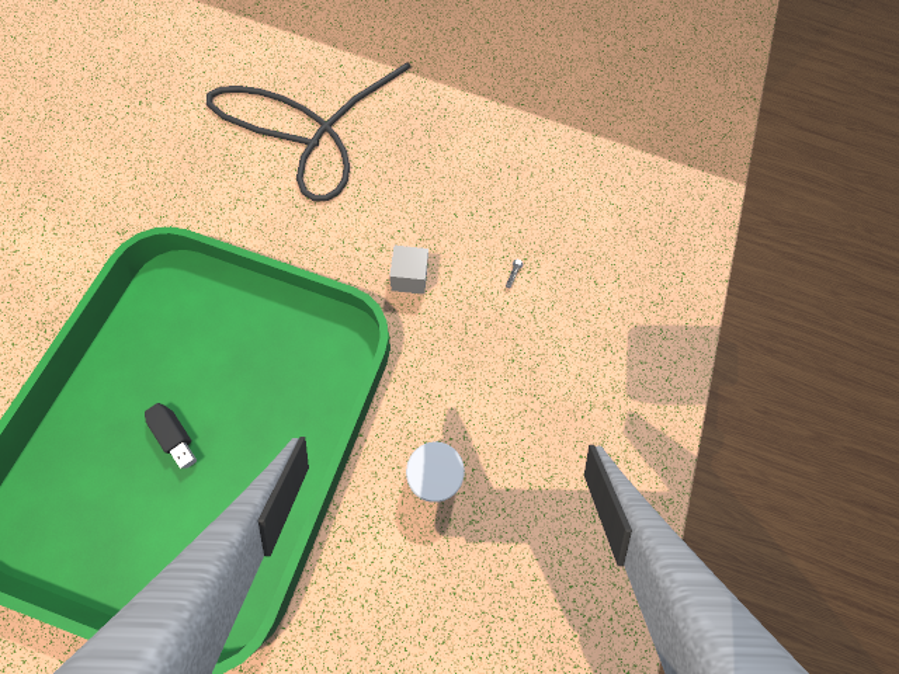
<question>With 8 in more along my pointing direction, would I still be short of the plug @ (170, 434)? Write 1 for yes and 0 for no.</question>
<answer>0</answer>
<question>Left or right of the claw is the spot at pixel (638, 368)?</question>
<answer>Easy: right.</answer>
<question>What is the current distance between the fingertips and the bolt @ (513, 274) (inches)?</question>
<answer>Approximately 7.8 in.</answer>
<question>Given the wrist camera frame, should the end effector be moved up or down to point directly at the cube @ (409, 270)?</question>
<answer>Up.</answer>
